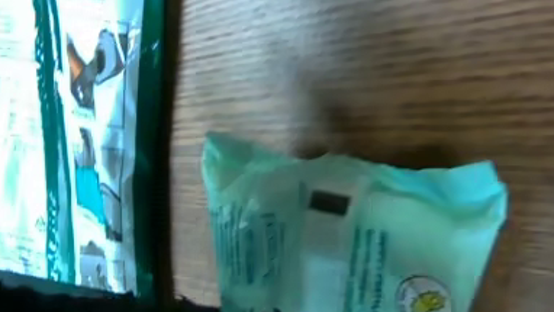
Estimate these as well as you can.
Q1. In this picture, how far from the camera is point <48, 134>? [millimetres]
A1. approx. 221 millimeters

Q2. In this picture, how far from the camera is point <260, 151>? [millimetres]
A2. approx. 136 millimeters

Q3. In this picture, how far from the camera is point <482, 38>? [millimetres]
A3. approx. 109 millimeters

Q4. In this picture, how far from the camera is point <290, 166>? [millimetres]
A4. approx. 123 millimeters

Q5. In this picture, how far from the camera is point <215, 221>? [millimetres]
A5. approx. 133 millimeters

Q6. In this picture, how far from the camera is point <342, 200>? [millimetres]
A6. approx. 109 millimeters

Q7. Distance of point <267, 216> from the lens? [millimetres]
A7. approx. 121 millimeters

Q8. How far do you reckon point <482, 38> is from point <48, 134>? [millimetres]
A8. approx. 192 millimeters

